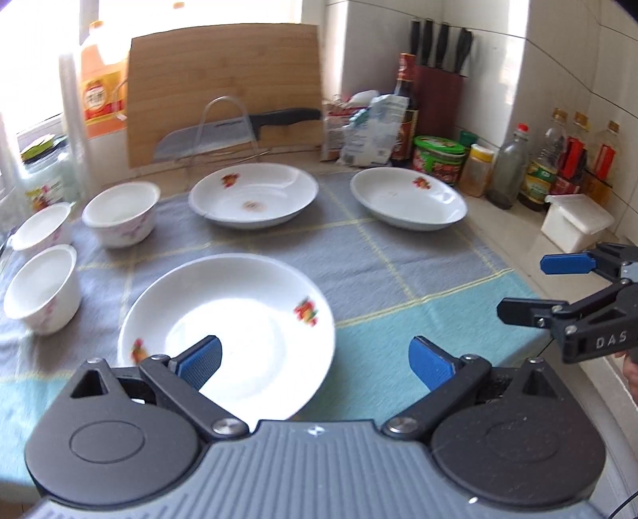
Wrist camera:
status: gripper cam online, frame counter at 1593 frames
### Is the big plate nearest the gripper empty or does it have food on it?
It's empty.

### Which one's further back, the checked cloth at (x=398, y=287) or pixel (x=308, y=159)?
It's pixel (x=308, y=159).

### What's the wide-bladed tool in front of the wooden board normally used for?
Chopping food

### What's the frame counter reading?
1593 frames

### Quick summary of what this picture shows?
A kitchen counter with white floral plates and bowls on a checked cloth, with a cleaver, cutting board, knives and condiment bottles behind and black gripper parts in front.

